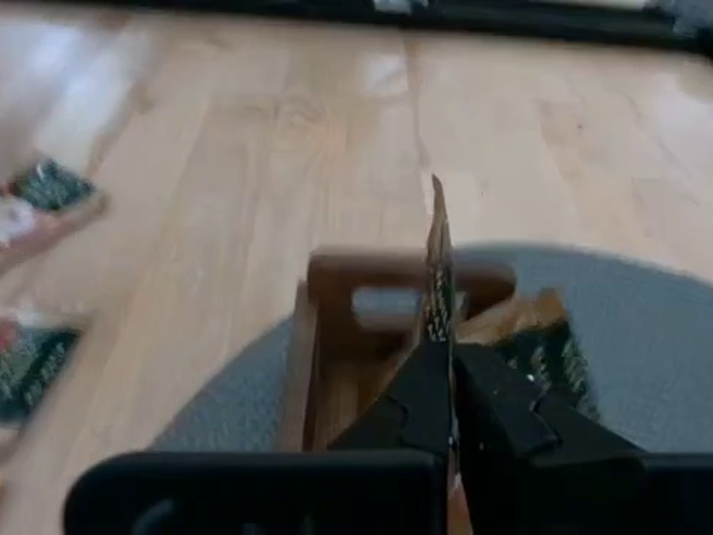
1. From where the camera is, is the spot at pixel (110, 168) the more distant one compared to the spot at pixel (459, 23)? Yes or no?
no
2. From the viewpoint of this shot, is the spot at pixel (516, 146) under 500 mm away? Yes or no?
yes
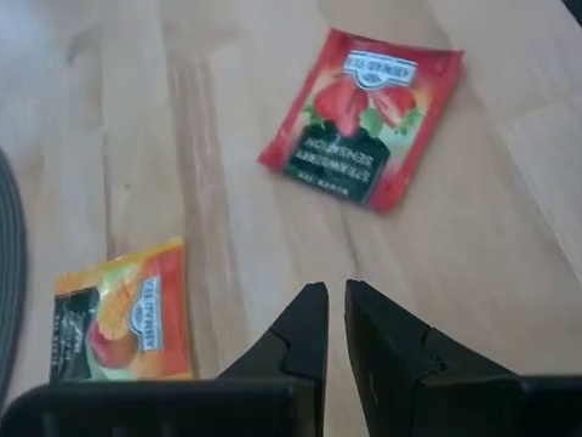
3. From where the camera is, is the spot at pixel (92, 96) the more distant one compared to the spot at pixel (411, 89)? Yes or no?
yes
4. From the viewpoint of this shot, is the red sachet at (364, 117) under 300 mm away? Yes or no?
yes
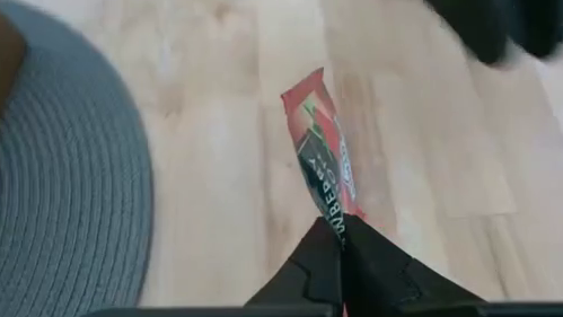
5. From where the camera is, is the spot at pixel (291, 38) the more distant one compared to the spot at pixel (138, 144)? Yes or no?
yes
6. From the viewpoint of this shot, is the spot at pixel (20, 77) under 550 mm away? Yes or no?
yes
